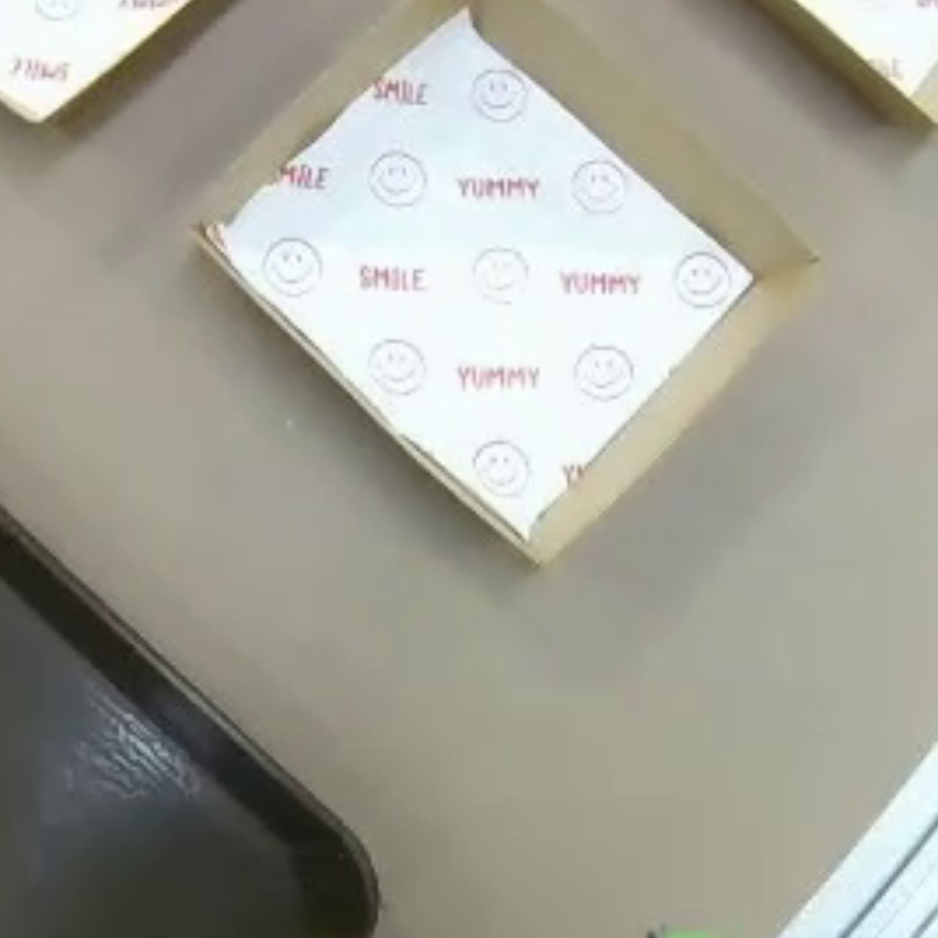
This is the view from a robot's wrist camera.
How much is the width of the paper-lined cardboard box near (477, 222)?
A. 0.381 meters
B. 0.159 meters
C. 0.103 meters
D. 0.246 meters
B.
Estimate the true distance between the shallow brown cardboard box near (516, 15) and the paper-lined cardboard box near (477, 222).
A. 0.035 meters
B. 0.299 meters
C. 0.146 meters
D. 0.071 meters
D.
